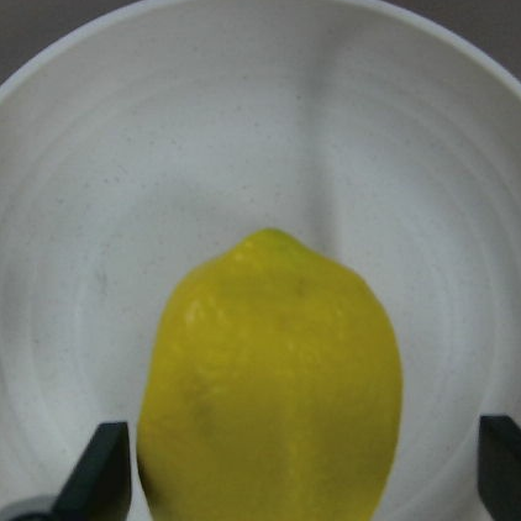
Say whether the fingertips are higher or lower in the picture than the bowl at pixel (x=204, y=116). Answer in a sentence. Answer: The fingertips are lower in the picture.
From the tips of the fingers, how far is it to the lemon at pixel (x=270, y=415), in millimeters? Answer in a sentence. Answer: The Euclidean distance from the gripper fingertips to the lemon at pixel (x=270, y=415) is 48 millimeters.
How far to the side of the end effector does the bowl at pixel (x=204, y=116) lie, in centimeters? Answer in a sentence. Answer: I need to move sideways to line up with the bowl at pixel (x=204, y=116), and the move is 2.7 centimeters to the left.
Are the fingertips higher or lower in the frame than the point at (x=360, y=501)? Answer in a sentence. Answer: The fingertips are higher in the frame.
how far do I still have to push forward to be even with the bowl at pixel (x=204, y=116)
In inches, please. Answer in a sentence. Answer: Along the gripper's pointing direction, the bowl at pixel (x=204, y=116) lies ahead of the fingertips by 0.7 inches.
